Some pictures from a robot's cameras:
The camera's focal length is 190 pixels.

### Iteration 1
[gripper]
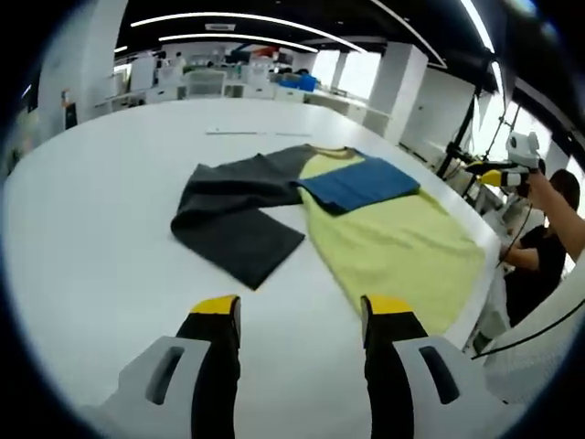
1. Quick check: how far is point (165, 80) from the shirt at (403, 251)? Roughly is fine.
Straight line: 100 in.
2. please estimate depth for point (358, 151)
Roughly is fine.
Roughly 19 in from the viewpoint.

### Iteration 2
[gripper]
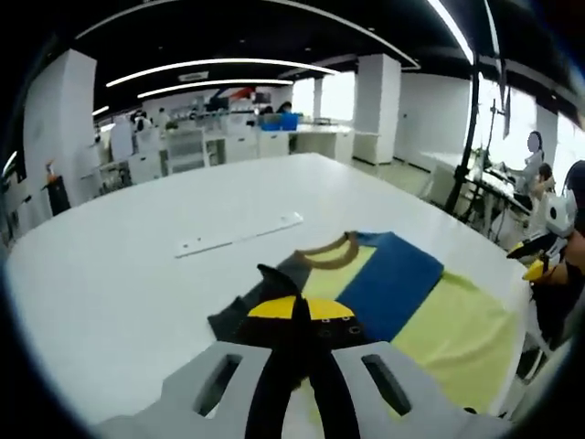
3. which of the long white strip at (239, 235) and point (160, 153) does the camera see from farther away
Point (160, 153) lies farther out.
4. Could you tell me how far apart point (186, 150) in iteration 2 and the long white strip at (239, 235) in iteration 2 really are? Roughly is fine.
My estimate is 76 in.

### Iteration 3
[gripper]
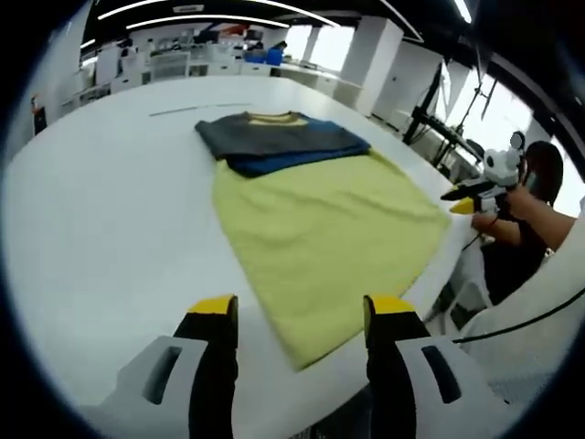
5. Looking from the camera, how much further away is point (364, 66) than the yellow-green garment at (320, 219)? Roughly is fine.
That's about 106 in.
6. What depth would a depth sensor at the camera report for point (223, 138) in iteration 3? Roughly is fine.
Maybe 11 in.
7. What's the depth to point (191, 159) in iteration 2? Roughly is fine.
Looks like 72 in.
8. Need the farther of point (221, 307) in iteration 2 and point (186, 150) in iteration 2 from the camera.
It's point (186, 150) in iteration 2.
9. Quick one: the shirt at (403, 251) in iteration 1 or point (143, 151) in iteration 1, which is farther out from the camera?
Point (143, 151) in iteration 1 is farther.
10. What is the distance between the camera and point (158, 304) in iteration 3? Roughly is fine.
About 4 in.
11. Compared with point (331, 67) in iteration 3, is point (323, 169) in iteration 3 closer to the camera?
yes
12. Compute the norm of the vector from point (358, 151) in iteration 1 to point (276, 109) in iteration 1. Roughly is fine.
approx 18 in
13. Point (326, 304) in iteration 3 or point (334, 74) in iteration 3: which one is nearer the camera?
Going with point (326, 304) in iteration 3.
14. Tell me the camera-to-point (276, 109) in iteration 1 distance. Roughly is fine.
Its depth is about 28 in.
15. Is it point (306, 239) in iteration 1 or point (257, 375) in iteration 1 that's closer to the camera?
That's point (257, 375) in iteration 1.
